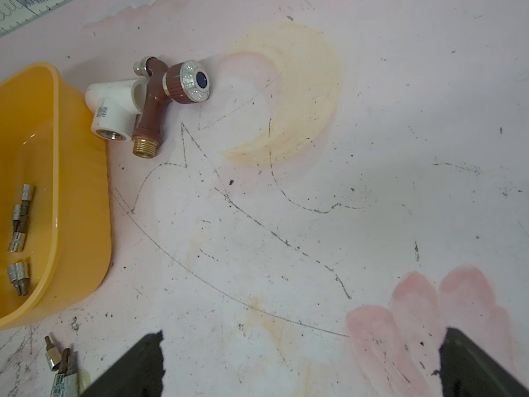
From the tips of the fingers, how far forward along the approach axis is the brown tap fitting located at <177, 83>?
=> 22.8 cm
Where does the brown tap fitting located at <177, 83> sit laterally compared with the fingertips?
=> Left: 11.8 cm
In the robot's wrist image, does the tool tip move up or down to aim at the brown tap fitting located at <177, 83>?
=> Up
